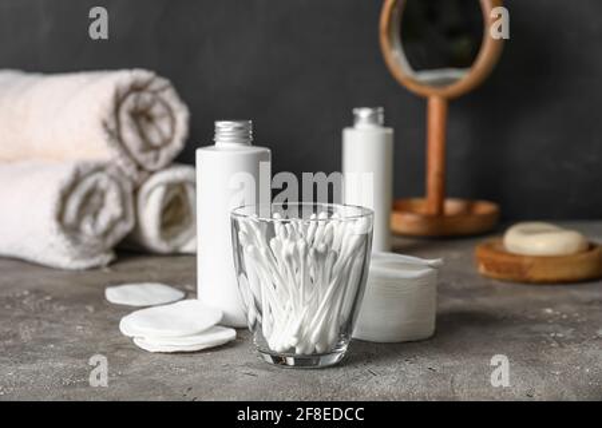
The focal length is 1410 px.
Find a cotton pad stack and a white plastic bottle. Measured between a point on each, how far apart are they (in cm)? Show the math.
Cotton pad stack: pixel (177, 328), depth ≈ 82.9 cm
White plastic bottle: pixel (216, 203), depth ≈ 86.7 cm
Difference across the image ≈ 7.6 cm
Depth difference = 86.7 - 82.9 = 3.8 cm
Total distance = √(difference across the image² + depth difference²) = √(7.6² + 3.8²) = 8.5 cm
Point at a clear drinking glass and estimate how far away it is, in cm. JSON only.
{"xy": [301, 277], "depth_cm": 78.0}
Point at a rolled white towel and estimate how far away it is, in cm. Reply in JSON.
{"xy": [166, 213], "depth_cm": 114.5}
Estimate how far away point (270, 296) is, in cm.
79.2
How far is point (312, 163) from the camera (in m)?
1.287
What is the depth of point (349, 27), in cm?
126.9
